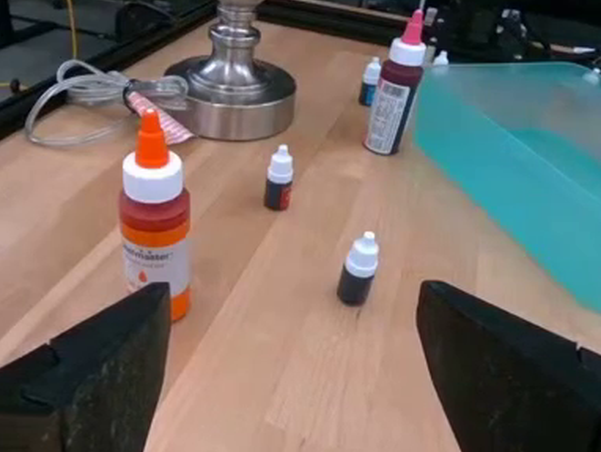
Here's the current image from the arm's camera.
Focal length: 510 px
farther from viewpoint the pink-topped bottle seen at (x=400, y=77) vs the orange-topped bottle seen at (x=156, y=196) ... pink-topped bottle
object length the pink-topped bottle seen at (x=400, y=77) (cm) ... 12
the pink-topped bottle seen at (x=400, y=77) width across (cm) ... 3
